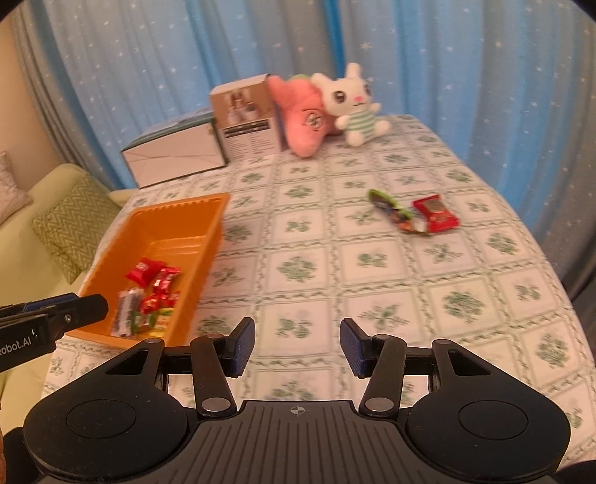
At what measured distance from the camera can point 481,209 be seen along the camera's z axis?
383 mm

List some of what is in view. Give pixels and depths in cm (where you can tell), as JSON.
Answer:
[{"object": "checked tablecloth", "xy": [298, 268], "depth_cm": 37.4}, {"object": "orange tray", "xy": [209, 209]}, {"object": "green packet", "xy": [393, 206], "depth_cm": 38.7}, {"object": "red packet", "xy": [436, 218], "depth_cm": 35.9}]

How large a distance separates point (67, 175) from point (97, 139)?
249mm

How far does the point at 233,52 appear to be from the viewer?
0.693 m

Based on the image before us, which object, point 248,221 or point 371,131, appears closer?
point 248,221

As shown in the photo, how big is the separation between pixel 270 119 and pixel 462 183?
1.406ft

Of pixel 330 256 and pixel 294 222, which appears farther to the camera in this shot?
pixel 294 222

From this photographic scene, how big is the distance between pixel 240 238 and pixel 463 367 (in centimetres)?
40.4

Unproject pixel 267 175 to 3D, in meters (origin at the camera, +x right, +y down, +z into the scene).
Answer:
(-0.061, -0.172, 0.564)

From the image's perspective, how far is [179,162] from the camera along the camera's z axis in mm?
626

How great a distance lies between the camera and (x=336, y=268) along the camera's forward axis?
0.362 metres

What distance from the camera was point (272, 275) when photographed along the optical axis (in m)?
0.376

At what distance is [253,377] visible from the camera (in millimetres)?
280

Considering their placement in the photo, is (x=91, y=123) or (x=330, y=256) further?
(x=91, y=123)

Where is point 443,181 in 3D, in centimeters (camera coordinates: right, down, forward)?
(26.7, -13.8, 44.3)

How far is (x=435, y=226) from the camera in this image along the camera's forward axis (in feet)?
1.179

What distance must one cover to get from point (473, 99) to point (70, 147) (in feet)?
6.145

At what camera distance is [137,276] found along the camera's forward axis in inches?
15.18
